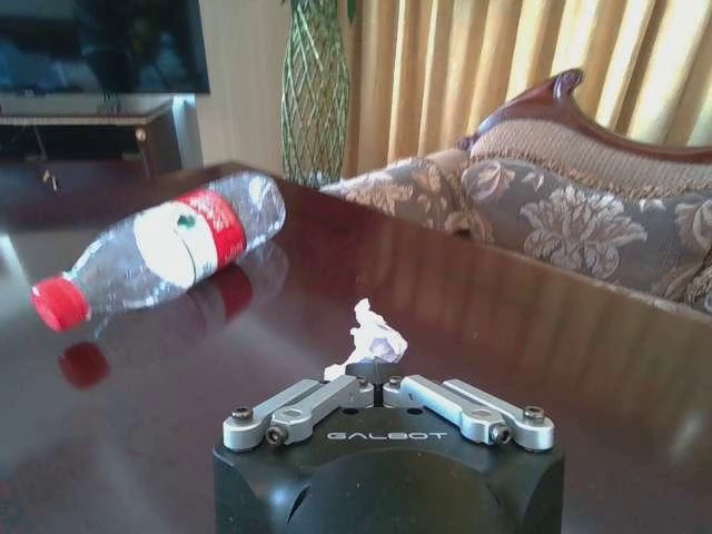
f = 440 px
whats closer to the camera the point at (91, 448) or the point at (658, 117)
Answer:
the point at (91, 448)
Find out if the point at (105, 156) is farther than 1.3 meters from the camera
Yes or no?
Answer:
yes
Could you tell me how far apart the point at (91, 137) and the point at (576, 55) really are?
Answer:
2.15 meters
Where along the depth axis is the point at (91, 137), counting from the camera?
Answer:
1.98 meters
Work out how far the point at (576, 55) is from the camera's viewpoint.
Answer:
1.77 meters
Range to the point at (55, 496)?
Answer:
0.20 meters
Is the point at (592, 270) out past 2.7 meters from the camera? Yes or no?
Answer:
no
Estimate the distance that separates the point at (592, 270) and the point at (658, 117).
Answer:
0.92 meters
